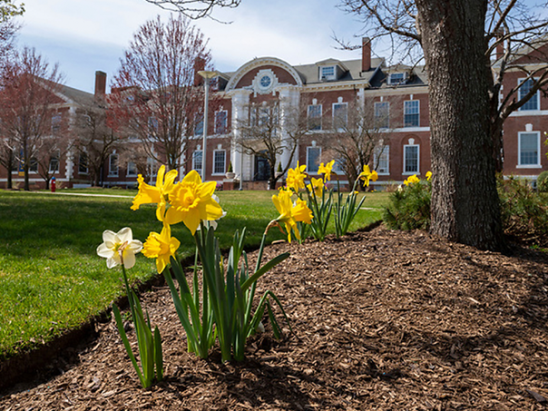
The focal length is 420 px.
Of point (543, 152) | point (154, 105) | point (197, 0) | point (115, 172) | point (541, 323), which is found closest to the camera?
point (541, 323)

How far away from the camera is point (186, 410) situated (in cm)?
170

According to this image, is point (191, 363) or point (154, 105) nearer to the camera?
point (191, 363)

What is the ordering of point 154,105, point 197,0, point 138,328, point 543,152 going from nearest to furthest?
point 138,328, point 197,0, point 154,105, point 543,152

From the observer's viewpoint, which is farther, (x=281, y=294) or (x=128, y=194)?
(x=128, y=194)

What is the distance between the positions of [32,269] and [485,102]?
14.9 ft

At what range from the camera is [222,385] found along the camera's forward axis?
1846mm

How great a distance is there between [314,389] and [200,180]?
1.05m

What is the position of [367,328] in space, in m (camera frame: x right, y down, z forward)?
(0.53, 0.70, 2.37)

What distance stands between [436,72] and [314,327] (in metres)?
2.83

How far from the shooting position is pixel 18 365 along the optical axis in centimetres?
232

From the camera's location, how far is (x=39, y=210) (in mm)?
7728

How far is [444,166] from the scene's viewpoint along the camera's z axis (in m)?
3.87

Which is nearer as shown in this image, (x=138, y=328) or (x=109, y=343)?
(x=138, y=328)

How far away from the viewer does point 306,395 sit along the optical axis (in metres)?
1.79

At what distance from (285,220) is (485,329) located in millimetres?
1350

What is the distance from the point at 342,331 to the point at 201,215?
1.24 m

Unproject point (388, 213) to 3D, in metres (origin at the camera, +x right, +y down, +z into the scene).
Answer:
(1.67, 0.12, 6.08)

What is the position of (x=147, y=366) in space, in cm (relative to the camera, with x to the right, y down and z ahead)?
(-55, 70, 180)

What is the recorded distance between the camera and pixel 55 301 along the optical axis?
3080mm

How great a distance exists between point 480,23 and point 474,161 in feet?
4.34

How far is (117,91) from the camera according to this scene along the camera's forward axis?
55.9ft

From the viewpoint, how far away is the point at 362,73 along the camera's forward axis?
97.1 ft
